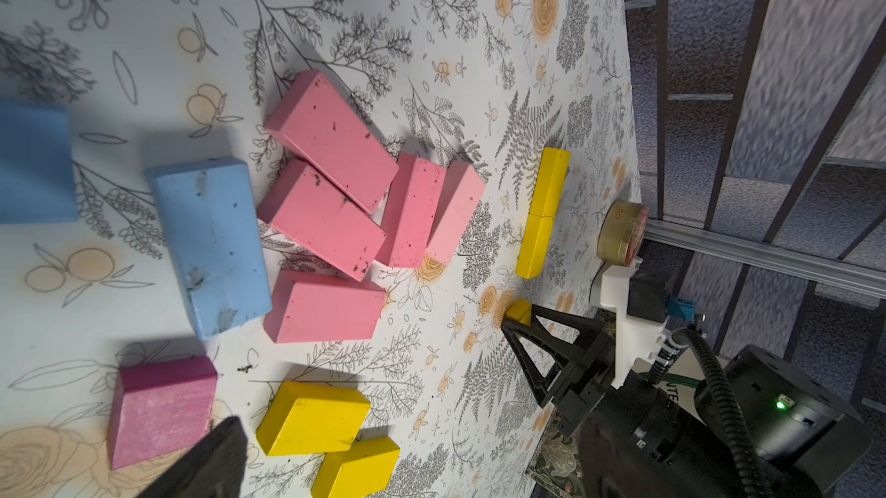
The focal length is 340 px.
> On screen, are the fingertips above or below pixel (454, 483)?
In the shot, the fingertips are above pixel (454, 483).
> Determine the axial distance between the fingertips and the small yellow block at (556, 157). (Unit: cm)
24.6 cm ahead.
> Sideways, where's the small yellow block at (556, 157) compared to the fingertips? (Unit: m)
I'd say 0.136 m right.
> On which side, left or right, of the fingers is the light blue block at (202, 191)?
The light blue block at (202, 191)? left.
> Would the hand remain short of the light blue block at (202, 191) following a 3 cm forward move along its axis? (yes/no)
yes
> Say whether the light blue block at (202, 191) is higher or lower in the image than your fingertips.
The light blue block at (202, 191) is higher in the image.
